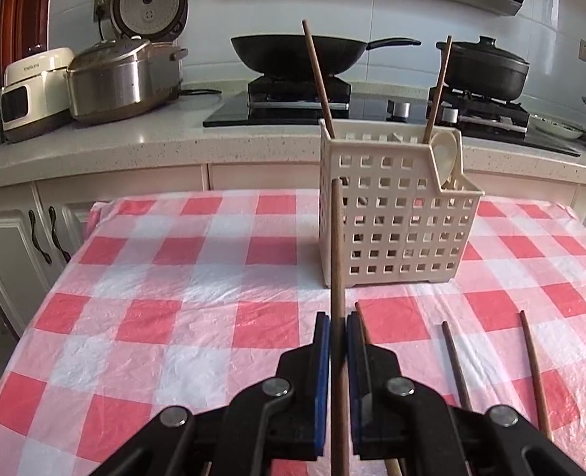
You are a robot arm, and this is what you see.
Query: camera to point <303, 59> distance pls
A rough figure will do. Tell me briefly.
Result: Around 24 inches.
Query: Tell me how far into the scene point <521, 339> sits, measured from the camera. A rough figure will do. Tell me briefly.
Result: 10 inches from the camera.
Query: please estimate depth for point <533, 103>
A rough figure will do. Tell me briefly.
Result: Maybe 38 inches.
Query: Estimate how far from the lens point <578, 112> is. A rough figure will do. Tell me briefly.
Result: Looks like 38 inches.
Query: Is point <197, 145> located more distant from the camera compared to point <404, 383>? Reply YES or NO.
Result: YES
